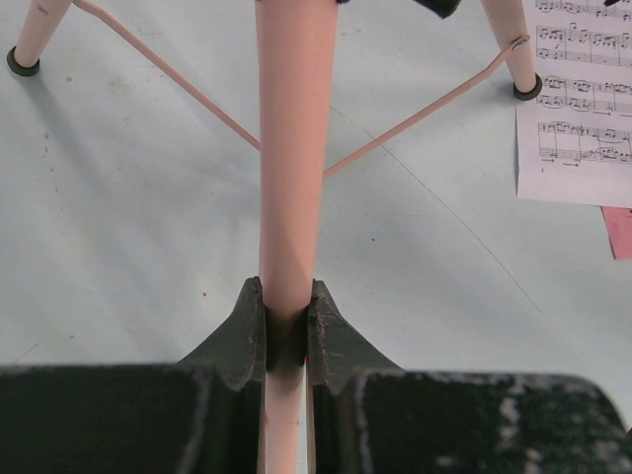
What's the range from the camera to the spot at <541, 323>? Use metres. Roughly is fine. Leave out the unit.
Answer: 0.31
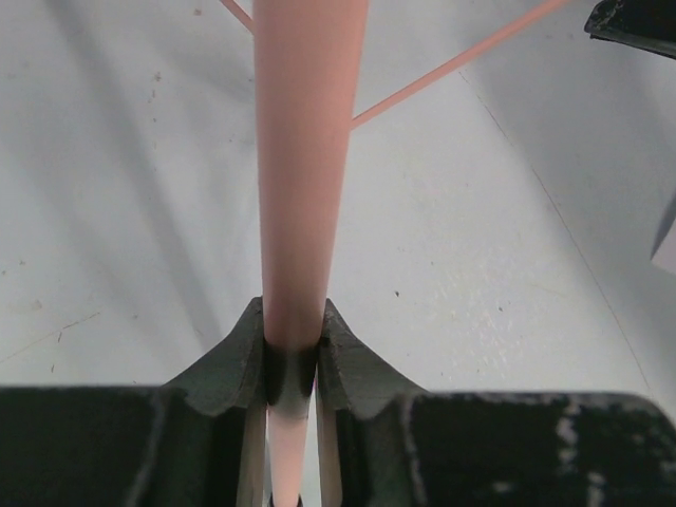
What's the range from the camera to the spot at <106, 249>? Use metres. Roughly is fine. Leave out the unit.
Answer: 0.26
